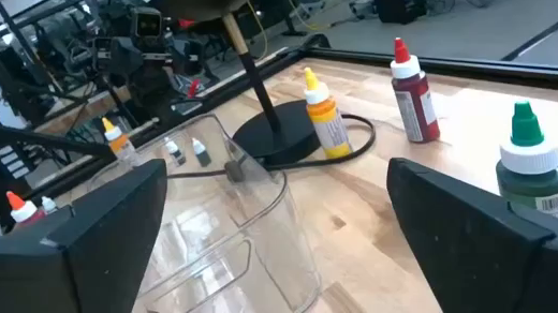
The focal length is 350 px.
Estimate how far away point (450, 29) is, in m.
2.844
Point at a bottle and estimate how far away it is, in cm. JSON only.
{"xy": [410, 83], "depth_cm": 35.7}
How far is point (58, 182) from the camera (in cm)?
75.6
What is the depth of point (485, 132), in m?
0.359
